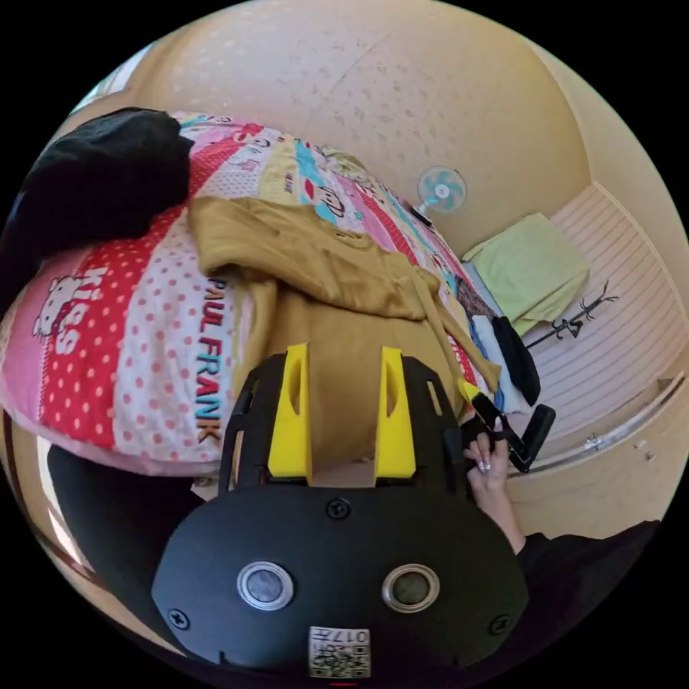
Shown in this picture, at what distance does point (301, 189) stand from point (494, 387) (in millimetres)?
898

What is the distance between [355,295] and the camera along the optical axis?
1.079 ft

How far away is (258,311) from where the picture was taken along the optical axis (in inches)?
8.62

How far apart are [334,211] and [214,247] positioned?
50.9 centimetres

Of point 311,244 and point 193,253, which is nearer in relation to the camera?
point 193,253

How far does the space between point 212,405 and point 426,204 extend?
1921 millimetres

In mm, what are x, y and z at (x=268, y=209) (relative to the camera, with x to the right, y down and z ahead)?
(-152, -275, 319)

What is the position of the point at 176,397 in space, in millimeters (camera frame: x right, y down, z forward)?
(-162, 44, 151)

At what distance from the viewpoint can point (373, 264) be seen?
16.69 inches

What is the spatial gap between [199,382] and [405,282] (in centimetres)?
42.0

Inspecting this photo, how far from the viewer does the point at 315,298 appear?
292 millimetres

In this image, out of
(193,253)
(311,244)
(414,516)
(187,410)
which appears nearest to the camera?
(414,516)

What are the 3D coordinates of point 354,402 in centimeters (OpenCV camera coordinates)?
(0.9, 6.4, 24.8)

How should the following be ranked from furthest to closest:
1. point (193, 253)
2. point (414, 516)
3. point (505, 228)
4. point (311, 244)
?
point (505, 228), point (311, 244), point (193, 253), point (414, 516)

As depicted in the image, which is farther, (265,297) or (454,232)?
(454,232)

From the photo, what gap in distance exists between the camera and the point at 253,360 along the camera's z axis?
0.646 feet

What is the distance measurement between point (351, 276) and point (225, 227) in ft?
0.71

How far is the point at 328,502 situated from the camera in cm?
4.8

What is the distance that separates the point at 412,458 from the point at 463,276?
1418mm

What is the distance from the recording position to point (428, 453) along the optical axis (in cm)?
6.7

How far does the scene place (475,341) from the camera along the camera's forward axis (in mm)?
693

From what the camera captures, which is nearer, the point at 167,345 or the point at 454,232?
the point at 167,345

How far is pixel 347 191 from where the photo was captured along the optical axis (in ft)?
2.51
